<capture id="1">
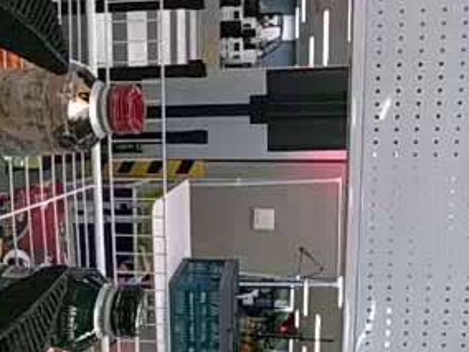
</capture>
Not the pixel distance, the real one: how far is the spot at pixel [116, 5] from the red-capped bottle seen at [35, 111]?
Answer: around 1.60 m
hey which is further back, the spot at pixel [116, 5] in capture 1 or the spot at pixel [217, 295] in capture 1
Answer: the spot at pixel [116, 5] in capture 1
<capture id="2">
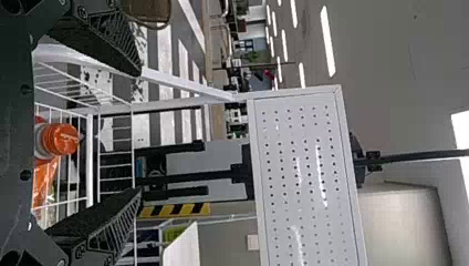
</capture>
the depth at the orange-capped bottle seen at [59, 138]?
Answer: around 0.27 m
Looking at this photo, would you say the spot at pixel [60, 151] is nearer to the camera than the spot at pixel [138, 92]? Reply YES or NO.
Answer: YES
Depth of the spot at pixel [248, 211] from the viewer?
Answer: around 2.10 m
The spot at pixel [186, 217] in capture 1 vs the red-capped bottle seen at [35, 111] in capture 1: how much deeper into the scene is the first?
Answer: around 1.41 m
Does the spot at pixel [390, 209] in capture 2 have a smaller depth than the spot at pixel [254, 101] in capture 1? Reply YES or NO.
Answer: NO
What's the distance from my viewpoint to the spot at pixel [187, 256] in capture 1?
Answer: around 1.71 m
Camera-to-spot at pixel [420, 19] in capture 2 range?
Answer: around 2.06 m
